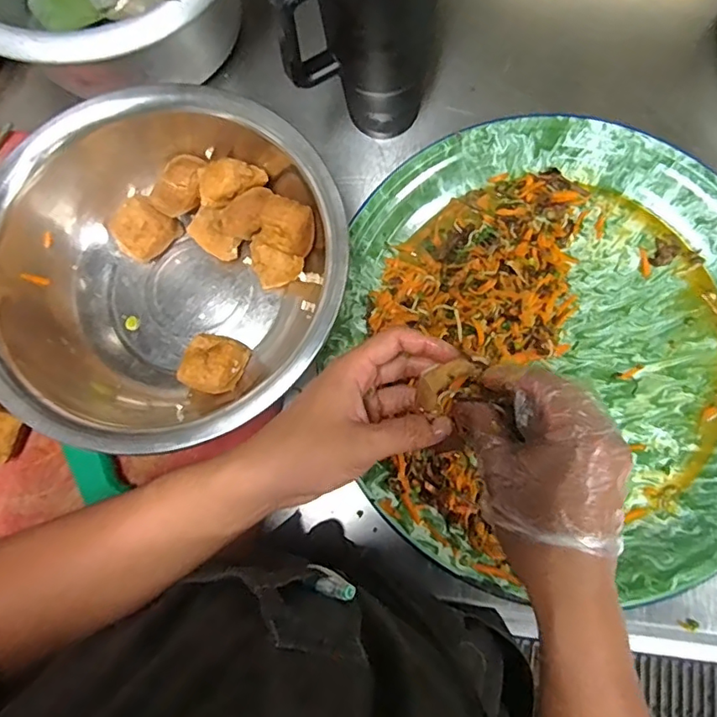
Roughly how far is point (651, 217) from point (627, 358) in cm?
15.5

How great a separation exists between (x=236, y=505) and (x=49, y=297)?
28.3cm

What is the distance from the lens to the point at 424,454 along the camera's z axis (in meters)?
0.50

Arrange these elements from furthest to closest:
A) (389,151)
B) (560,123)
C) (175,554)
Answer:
(389,151) > (560,123) > (175,554)

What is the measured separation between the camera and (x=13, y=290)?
0.46 metres

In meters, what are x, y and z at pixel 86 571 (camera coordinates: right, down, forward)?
(-0.158, 0.122, 0.341)

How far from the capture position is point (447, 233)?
1.720 feet

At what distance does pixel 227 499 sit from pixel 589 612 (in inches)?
8.17

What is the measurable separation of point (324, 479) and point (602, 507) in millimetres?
153

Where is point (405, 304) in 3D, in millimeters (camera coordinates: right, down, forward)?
(46, -53, 508)

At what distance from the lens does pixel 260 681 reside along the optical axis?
231 millimetres

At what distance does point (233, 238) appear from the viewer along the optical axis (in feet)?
1.66

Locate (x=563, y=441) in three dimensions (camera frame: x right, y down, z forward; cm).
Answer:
(11.0, 4.3, 28.4)

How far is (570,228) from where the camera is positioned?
1.700 feet

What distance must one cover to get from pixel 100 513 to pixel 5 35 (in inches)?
15.33

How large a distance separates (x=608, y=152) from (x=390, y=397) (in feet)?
1.17

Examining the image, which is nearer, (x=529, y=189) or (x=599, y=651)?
(x=599, y=651)

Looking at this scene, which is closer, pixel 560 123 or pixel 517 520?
pixel 517 520

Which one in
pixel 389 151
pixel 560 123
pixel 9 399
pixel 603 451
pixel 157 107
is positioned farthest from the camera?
pixel 389 151

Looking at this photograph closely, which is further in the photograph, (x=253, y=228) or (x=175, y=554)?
(x=253, y=228)

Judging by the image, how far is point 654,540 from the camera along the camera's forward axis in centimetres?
46.6

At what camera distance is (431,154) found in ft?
1.67

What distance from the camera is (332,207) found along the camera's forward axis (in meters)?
0.43
